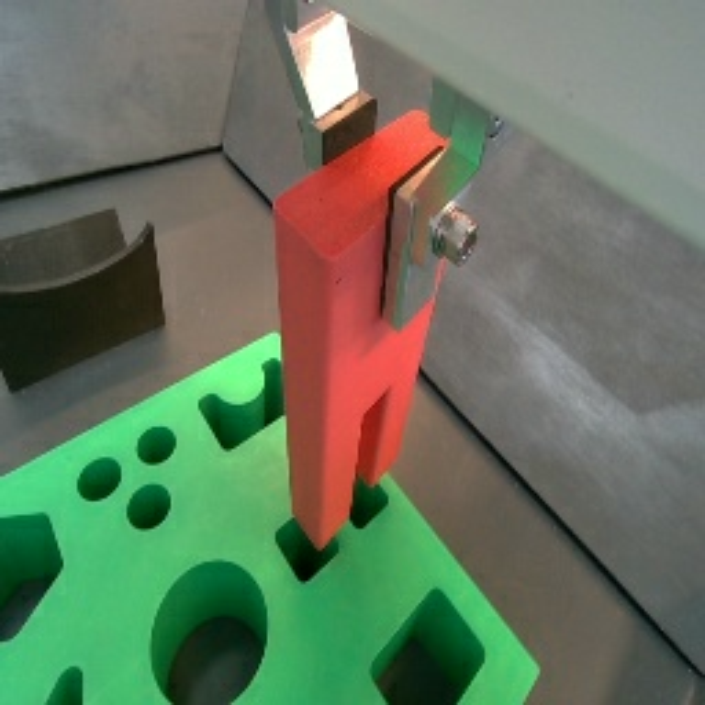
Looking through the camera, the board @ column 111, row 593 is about 20.2 cm away.
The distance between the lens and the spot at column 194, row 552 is 21.9 cm.
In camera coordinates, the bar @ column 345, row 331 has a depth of 12.7 cm.
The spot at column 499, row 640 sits 21.6 cm from the camera.
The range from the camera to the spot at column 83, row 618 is 19.5 cm.
